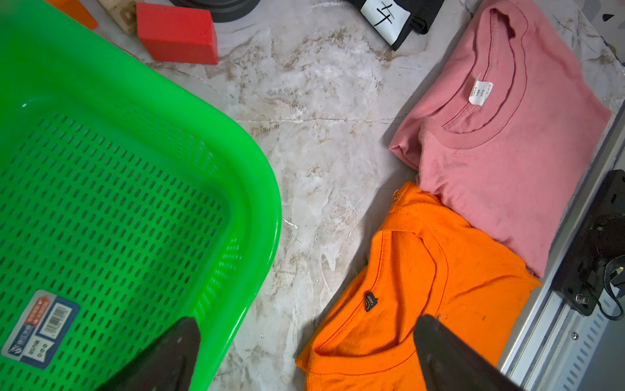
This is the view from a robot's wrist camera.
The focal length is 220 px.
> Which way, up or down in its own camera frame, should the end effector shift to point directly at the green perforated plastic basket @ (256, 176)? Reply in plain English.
Looks like up.
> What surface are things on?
They are on a pale grey, marble-patterned surface.
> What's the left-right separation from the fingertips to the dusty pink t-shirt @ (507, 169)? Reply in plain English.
That's 0.238 m to the right.
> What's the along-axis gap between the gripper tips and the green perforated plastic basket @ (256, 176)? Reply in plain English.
Estimated 0.062 m.
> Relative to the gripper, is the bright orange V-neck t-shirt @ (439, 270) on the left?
no
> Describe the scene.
A green plastic basket with a perforated base sits on the left, with a label stuck inside it. On the right, a pink shirt and an orange shirt lie folded on a pale, marbled surface. A red block and a few other items are partly visible along the top edge, and dark gripper fingers show at the bottom.
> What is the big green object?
A perforated plastic basket.
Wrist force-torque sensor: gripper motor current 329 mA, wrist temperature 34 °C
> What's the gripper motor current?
329 mA
